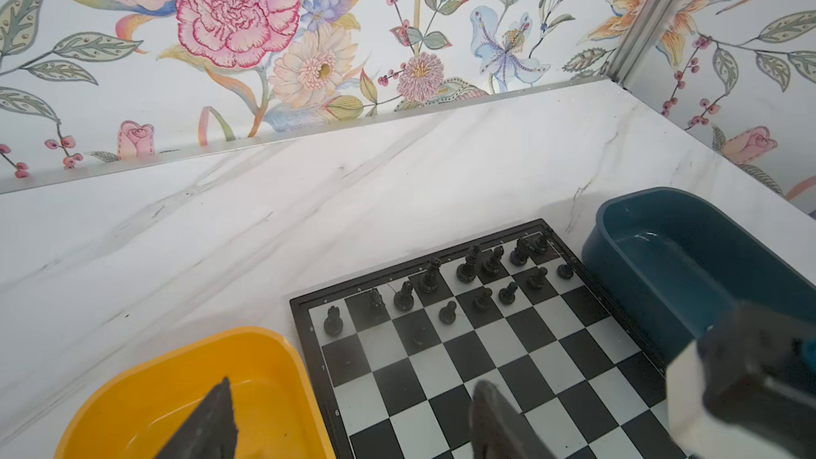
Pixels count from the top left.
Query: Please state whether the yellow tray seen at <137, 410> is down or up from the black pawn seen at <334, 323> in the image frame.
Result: down
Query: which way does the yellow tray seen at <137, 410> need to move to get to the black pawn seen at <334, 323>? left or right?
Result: right
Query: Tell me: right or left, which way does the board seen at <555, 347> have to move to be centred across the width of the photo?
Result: left
